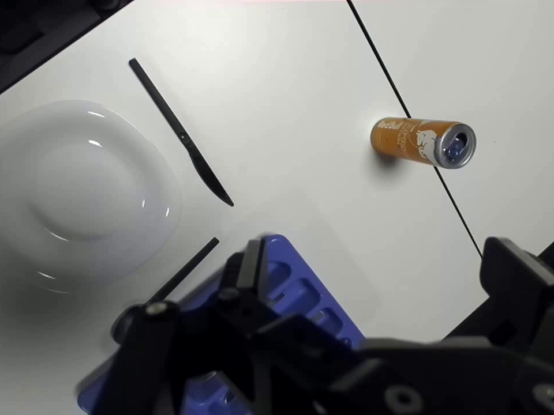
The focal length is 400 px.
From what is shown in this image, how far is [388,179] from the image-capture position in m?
0.62

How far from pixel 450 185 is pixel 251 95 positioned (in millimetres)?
369

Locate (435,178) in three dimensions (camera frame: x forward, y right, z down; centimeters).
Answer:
(64.2, 26.3, -4.8)

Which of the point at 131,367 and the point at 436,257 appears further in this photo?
the point at 436,257

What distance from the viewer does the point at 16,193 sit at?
0.48 metres

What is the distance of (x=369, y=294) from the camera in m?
0.66

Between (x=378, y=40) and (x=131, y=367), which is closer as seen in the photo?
(x=131, y=367)

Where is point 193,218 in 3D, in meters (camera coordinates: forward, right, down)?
(0.546, -0.114, 0.015)

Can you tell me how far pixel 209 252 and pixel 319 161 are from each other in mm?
205

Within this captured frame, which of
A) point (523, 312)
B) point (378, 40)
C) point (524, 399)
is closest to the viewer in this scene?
point (524, 399)

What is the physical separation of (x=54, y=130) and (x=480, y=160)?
634 mm

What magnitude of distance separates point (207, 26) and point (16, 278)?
15.31 inches

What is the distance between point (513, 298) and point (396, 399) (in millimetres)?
87

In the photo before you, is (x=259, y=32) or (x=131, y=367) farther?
(x=259, y=32)

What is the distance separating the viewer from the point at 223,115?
523 millimetres

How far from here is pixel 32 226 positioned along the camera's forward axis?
492 millimetres

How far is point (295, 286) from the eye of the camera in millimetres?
611

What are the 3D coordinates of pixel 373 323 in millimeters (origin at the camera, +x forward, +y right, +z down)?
(679, 169, 201)

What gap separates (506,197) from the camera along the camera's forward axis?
695mm

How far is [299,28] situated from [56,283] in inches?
17.95

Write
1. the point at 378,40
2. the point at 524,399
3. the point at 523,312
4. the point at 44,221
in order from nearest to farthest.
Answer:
the point at 524,399 < the point at 523,312 < the point at 44,221 < the point at 378,40

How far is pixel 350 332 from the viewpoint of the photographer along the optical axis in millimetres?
617

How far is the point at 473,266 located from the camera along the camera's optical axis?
714 millimetres
